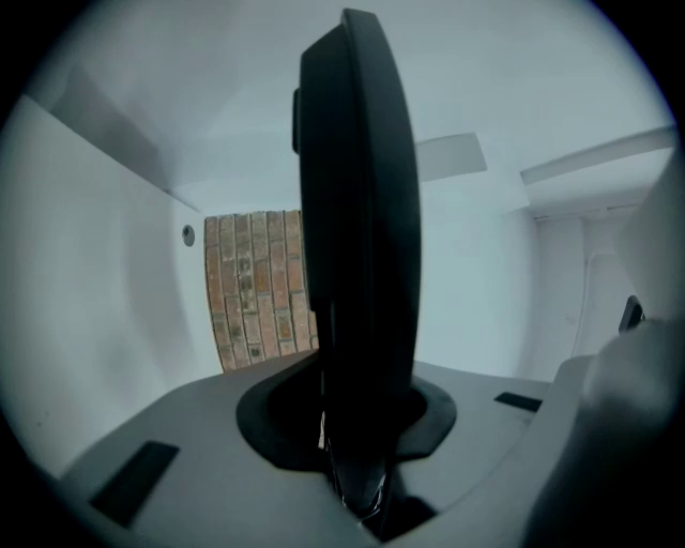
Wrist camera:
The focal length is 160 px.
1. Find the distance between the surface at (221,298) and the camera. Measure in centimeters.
57.2 cm
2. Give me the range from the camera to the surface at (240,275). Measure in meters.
0.597 m
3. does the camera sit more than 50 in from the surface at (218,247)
no
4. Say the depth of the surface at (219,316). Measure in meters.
0.570 m
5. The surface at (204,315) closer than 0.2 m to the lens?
no
